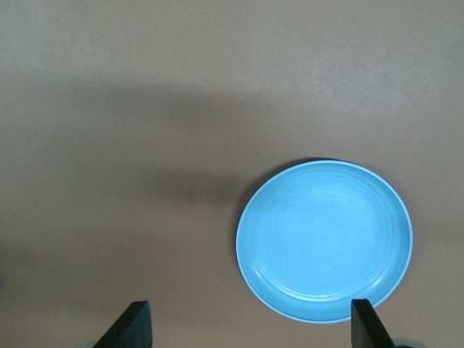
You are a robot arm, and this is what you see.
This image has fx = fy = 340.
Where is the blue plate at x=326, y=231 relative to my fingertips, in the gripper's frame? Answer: Right 2.9 inches, then down 1.0 inches, then forward 9.0 inches.
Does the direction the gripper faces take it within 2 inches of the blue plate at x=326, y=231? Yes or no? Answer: No.
